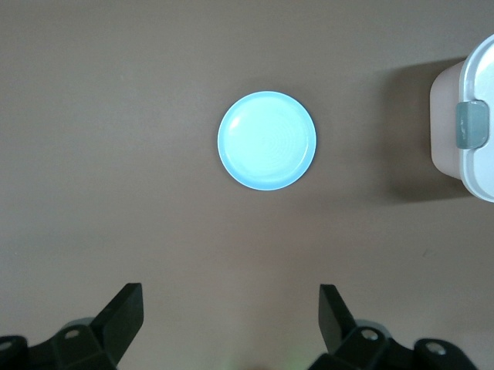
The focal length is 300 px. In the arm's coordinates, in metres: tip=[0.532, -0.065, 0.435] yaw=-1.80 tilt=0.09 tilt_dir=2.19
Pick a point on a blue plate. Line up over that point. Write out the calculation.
Blue plate: at (266, 141)
Spot straight below the gripper: (257, 185)
Error right in the image ≈ 0.018 m
Error up in the image ≈ 0.085 m
Image right, in the arm's axes = (cos(yaw), sin(yaw)) = (cos(-1.80), sin(-1.80)) = (-0.227, -0.974)
Image up, in the arm's axes = (-sin(yaw), cos(yaw)) = (0.974, -0.227)
Move = error right * image right + error up * image up = 0.018 * (-0.227, -0.974) + 0.085 * (0.974, -0.227) = (0.079, -0.037) m
Goal = tip + move = (0.532, -0.065) + (0.079, -0.037) = (0.611, -0.102) m
Length of the move = sqrt(0.079^2 + (-0.037)^2) = 0.087 m
Lined up before the move (within 0.02 m)? 0.087 >= 0.02, so no
